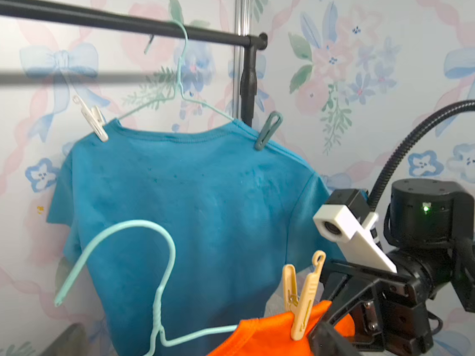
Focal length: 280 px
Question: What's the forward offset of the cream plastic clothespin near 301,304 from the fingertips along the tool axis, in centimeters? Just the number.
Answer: 10.4

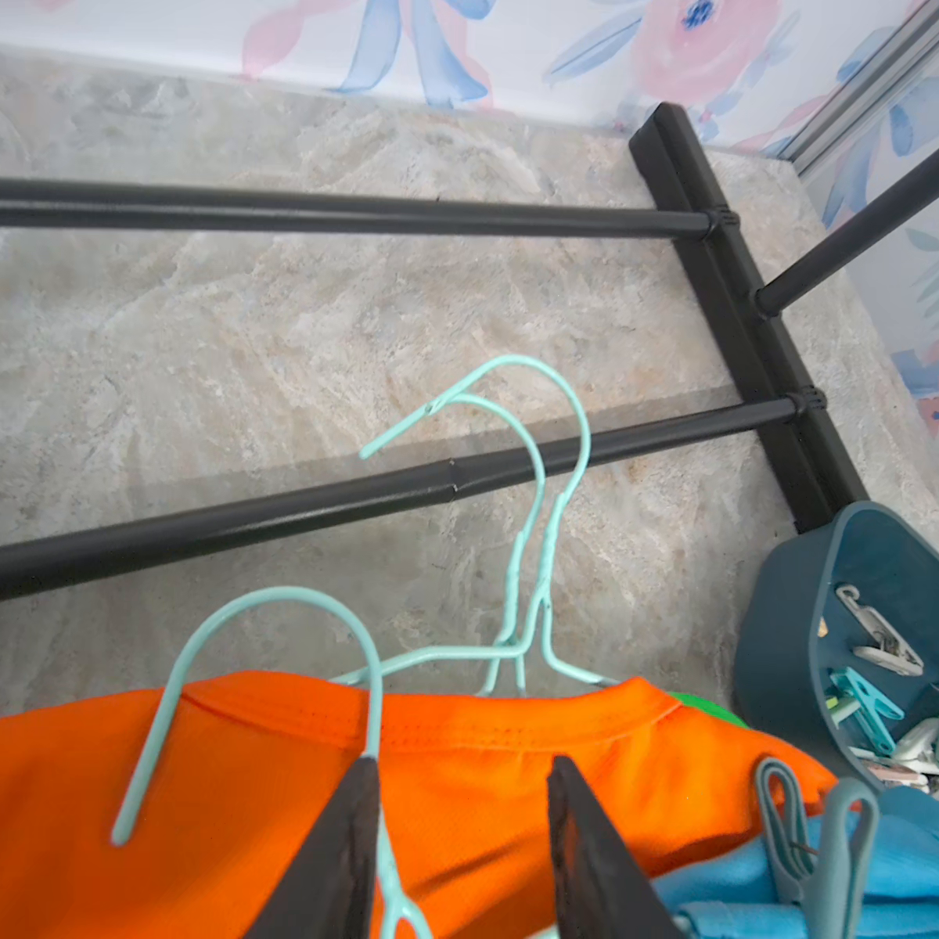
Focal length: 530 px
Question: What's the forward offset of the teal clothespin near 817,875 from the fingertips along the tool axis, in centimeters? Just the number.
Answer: 2.8

